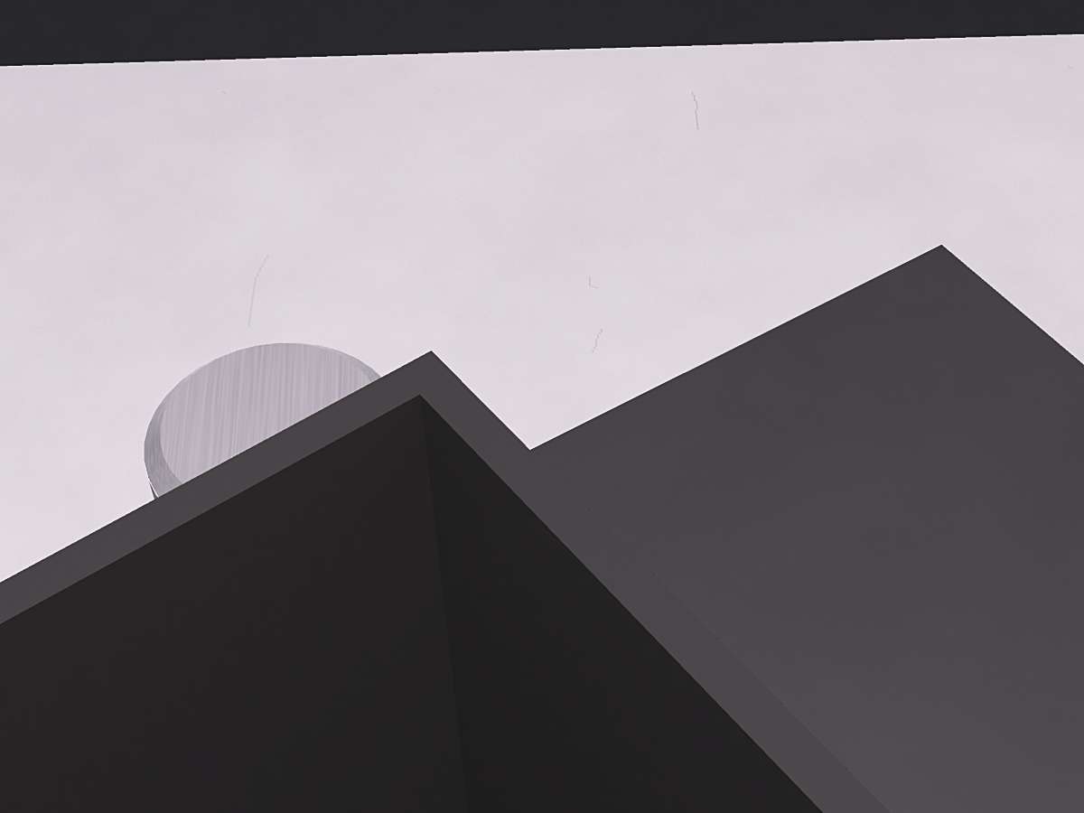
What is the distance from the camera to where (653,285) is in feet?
1.91

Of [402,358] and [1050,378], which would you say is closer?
[1050,378]

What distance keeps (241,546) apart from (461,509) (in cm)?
4.1

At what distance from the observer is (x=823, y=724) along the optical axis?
42.4cm

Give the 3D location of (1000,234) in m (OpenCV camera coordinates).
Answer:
(0.151, -0.057, 0.595)

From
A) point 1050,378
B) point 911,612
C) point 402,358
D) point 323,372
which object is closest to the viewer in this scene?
point 323,372

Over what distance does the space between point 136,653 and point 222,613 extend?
0.056 ft

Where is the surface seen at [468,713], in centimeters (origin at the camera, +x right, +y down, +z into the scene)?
(-1.6, 6.7, 39.2)

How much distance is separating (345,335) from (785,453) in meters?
0.16

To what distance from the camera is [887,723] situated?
42.3 cm

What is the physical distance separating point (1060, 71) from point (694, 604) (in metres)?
0.30

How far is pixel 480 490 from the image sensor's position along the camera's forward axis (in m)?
0.32

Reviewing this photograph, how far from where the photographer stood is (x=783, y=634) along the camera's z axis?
1.447ft

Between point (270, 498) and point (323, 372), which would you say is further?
point (323, 372)

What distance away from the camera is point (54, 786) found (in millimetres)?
325

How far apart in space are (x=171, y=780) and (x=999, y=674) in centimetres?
20.0

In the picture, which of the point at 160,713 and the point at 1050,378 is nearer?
the point at 160,713

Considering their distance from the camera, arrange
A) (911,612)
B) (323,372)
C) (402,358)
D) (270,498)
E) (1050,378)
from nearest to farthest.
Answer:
(270,498)
(323,372)
(911,612)
(1050,378)
(402,358)

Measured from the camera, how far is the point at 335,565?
1.108 feet

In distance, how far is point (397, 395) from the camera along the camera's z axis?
0.32 meters

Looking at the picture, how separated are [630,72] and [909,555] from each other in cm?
26.5

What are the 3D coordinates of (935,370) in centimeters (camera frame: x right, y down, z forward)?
(10.9, -1.0, 49.9)

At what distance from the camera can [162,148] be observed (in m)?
0.64
